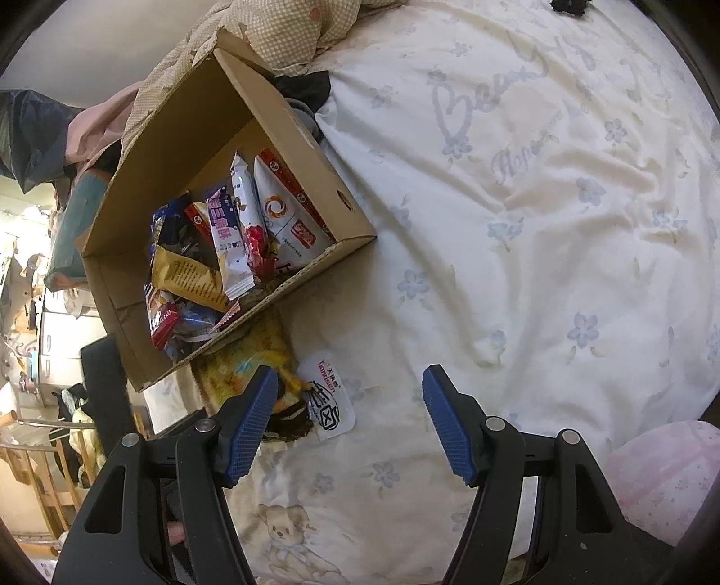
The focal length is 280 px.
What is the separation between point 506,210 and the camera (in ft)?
0.522

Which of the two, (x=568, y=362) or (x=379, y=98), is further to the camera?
(x=379, y=98)

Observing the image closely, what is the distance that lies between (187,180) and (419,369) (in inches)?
11.93

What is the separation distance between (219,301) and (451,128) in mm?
241

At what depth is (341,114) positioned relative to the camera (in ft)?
0.791

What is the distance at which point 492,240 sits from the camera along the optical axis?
161 millimetres

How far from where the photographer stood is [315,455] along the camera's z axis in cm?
20.6

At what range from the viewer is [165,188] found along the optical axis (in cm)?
23.9

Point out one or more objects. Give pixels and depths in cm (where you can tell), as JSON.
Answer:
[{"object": "pink pillow", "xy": [665, 477]}, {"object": "white sachet", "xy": [330, 400], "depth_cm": 20.6}, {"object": "bed sheet", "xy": [540, 202], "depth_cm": 14.1}, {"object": "box", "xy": [355, 221]}, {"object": "dark-and-yellow pack", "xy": [288, 410], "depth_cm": 22.2}]

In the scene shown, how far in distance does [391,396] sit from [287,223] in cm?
14.1

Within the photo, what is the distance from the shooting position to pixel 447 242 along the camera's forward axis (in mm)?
176

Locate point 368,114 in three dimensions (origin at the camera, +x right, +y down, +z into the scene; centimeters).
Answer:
(1.9, -17.6, 22.2)

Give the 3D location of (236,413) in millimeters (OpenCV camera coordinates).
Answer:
(-37, 38, 82)

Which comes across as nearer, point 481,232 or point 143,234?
point 481,232

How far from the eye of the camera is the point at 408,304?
189mm

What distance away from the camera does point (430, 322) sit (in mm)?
179

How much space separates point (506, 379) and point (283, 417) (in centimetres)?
17.9

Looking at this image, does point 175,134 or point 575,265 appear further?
point 175,134
